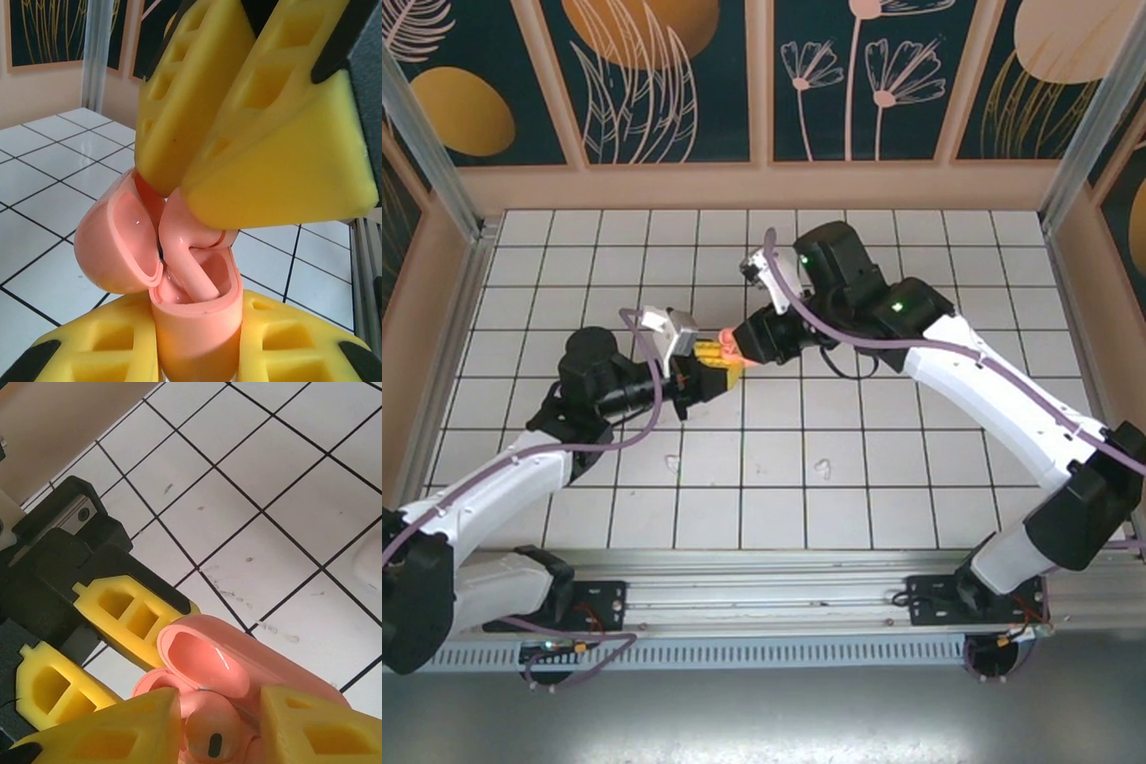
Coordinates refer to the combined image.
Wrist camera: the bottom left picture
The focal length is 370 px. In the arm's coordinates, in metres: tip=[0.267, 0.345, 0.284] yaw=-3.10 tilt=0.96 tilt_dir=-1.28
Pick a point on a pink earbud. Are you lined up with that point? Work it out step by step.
Pink earbud: at (214, 738)
Spot straight below the gripper: (220, 705)
Offset right in the picture: about -0.001 m
Offset up in the picture: about -0.008 m
Picture right, in the arm's axes = (cos(yaw), sin(yaw)) = (cos(-3.10), sin(-3.10)) = (-0.999, -0.042)
Picture up, in the arm's axes = (-sin(yaw), cos(yaw)) = (0.042, -0.999)
Move = offset right * picture right + offset up * picture up = -0.001 * (-0.999, -0.042) + (-0.008) * (0.042, -0.999) = (0.001, 0.008) m
Goal = tip + move = (0.267, 0.345) + (0.001, 0.008) = (0.268, 0.353) m
Distance to move = sqrt(0.001^2 + 0.008^2) = 0.008 m
Lined up (within 0.02 m)? 0.008 < 0.02, so yes
